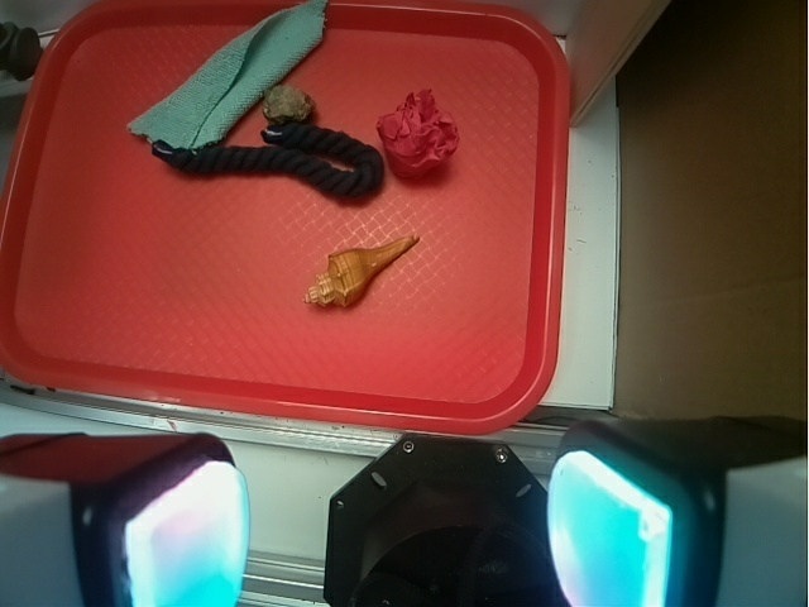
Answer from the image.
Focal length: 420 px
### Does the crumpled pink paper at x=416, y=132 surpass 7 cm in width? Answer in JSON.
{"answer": false}

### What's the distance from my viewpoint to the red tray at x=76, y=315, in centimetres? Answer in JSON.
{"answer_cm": 29.9}

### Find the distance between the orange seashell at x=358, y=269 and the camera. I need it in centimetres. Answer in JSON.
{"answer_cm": 27.3}

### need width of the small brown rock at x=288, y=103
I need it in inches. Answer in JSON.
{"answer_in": 1.3}

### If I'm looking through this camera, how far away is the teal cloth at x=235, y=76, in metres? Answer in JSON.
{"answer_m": 0.304}

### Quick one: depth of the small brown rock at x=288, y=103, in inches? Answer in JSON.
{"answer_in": 11.2}

